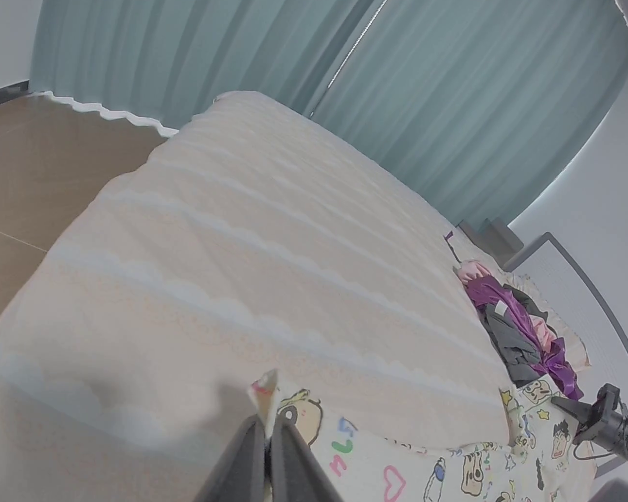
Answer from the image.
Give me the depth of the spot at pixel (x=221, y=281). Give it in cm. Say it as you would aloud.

fifteen centimetres

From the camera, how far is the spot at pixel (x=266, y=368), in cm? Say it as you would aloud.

twelve centimetres

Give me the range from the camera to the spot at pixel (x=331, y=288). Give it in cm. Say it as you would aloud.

twenty-one centimetres

